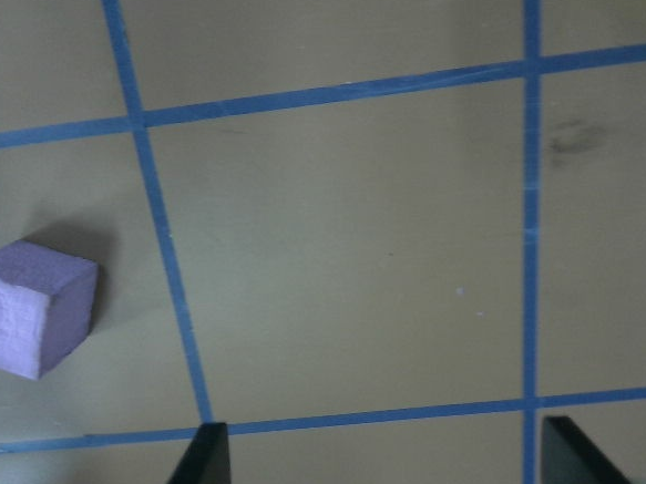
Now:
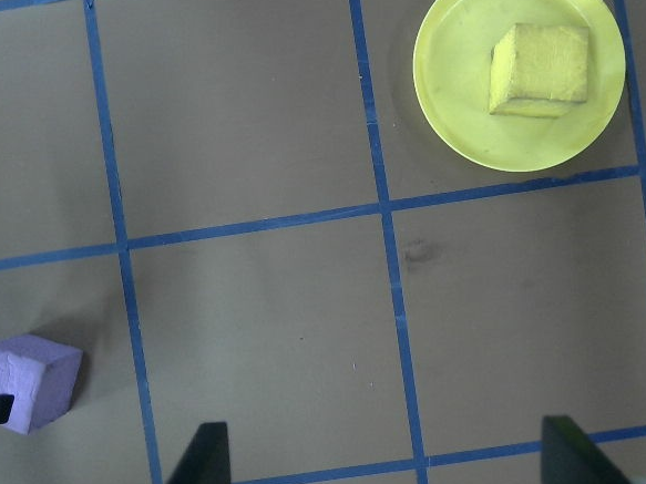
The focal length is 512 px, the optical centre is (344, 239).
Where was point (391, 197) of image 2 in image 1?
[544, 52]
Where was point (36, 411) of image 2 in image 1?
[45, 351]
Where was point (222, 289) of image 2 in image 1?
[283, 186]
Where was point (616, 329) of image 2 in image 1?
out of view
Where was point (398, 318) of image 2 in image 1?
[527, 231]
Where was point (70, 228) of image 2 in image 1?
[57, 93]
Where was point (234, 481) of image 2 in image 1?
[300, 416]
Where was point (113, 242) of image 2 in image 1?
[123, 114]
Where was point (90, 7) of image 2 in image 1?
out of view
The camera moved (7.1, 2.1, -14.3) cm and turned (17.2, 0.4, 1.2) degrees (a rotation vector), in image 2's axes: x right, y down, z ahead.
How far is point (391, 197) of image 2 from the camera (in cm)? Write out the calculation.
Match in image 1: (544, 52)
Lens distortion: small
Corrected for the turn = (544, 52) rotated by (-17.2, -0.4, -1.2) degrees = (526, 210)
Shift in x = 526 - 391 = 135 px
Pixels from centre = 526 - 344 = 182 px
Depth = (focal length * move right - pixels from centre * move ahead) / shift = (512 * 7.1 - 182 * (-14.3)) / 135 = (3635.2 - (-2602.6)) / 135 = 6237.8 / 135 = 46.2 cm
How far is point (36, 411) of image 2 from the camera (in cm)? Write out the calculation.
Match in image 1: (45, 351)
Lens distortion: small
Corrected for the turn = (45, 351) rotated by (-17.2, -0.4, -1.2) degrees = (7, 538)
Shift in y = 538 - 411 = 127 px
Pixels from centre = 538 - 239 = 299 px
Depth = (focal length * move down - pixels from centre * move ahead) / shift = (512 * 2.1 - 299 * (-14.3)) / 127 = (1075.2 - (-4275.7)) / 127 = 5350.9 / 127 = 42.1 cm
